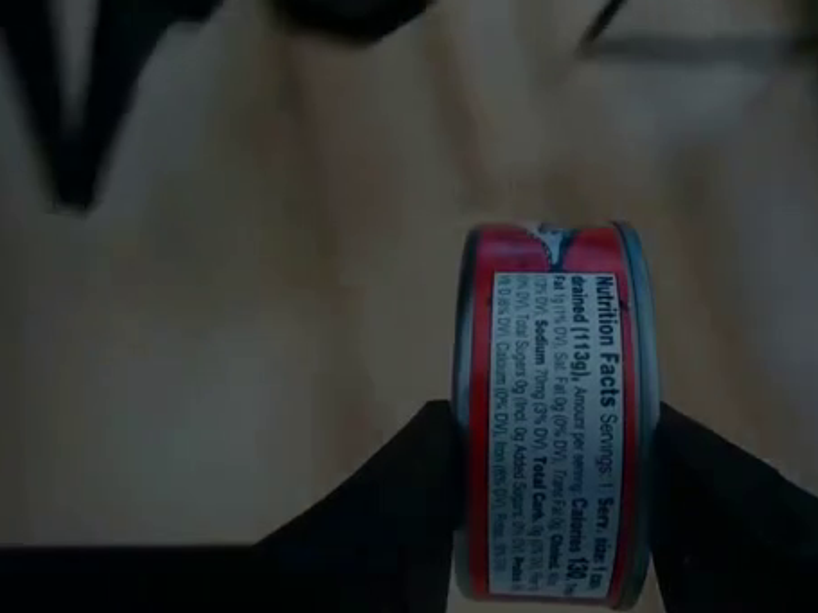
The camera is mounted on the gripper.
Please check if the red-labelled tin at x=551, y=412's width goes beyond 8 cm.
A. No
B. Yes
A

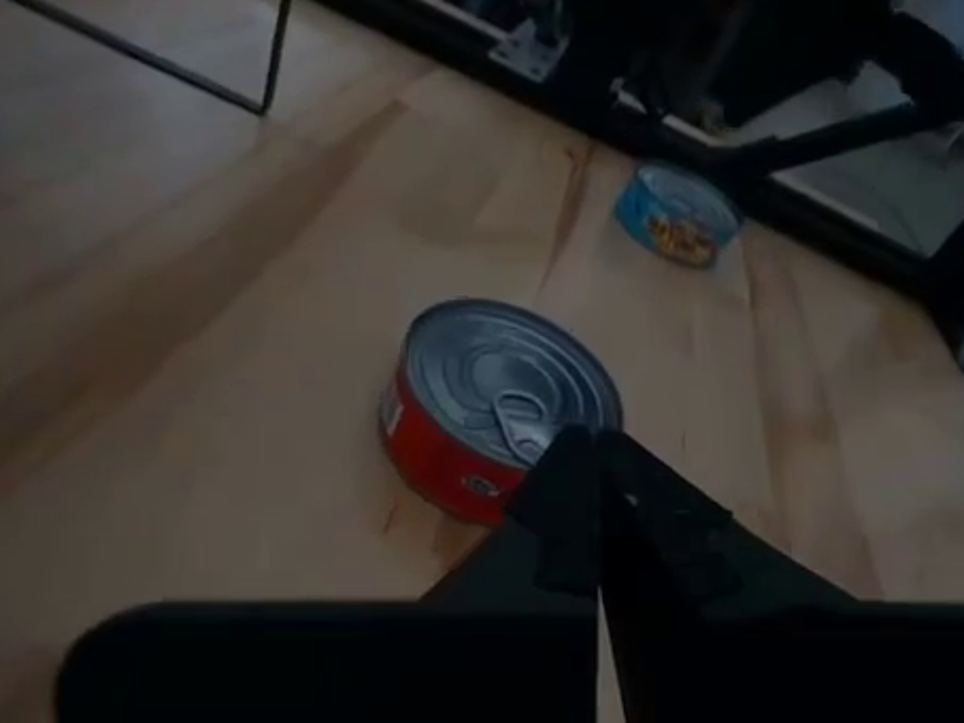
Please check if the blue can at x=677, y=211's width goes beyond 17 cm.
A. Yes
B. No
B

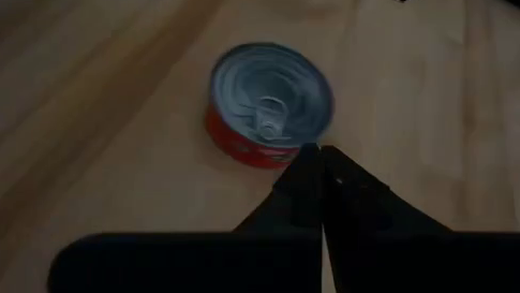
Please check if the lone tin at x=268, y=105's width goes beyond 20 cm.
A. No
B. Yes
A

